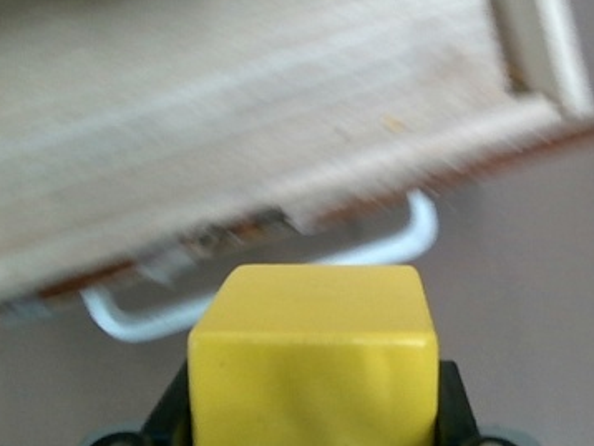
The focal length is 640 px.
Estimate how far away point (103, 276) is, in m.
0.260
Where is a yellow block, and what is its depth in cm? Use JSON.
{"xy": [314, 358], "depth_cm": 12.7}
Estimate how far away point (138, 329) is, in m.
0.310
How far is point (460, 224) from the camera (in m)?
0.466
